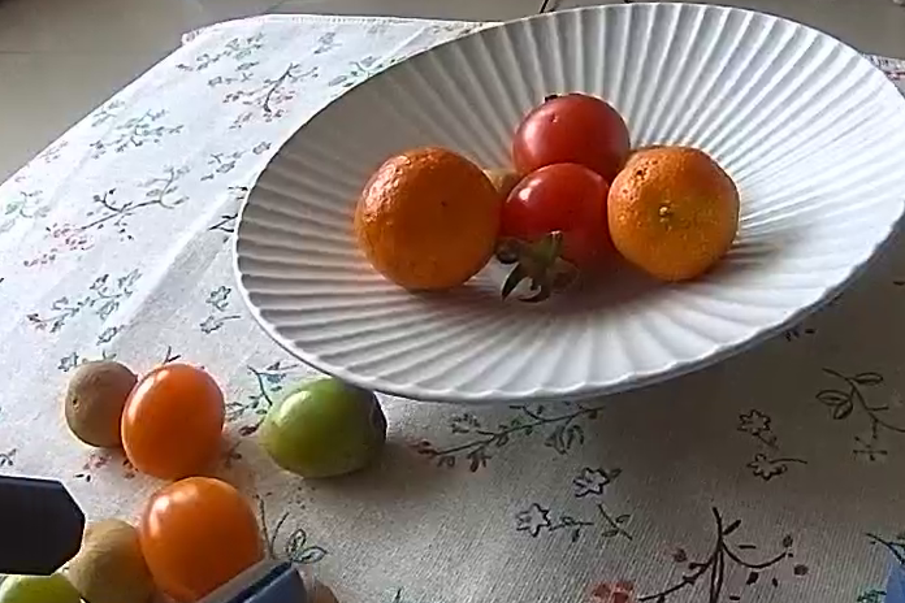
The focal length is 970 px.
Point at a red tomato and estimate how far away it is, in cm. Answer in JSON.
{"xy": [571, 129], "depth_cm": 30.0}
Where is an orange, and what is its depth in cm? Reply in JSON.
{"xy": [671, 199], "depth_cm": 25.5}
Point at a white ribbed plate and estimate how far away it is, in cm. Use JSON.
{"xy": [815, 141], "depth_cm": 29.1}
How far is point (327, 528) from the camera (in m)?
0.246
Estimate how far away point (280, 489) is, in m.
0.257
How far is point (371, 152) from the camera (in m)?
0.325
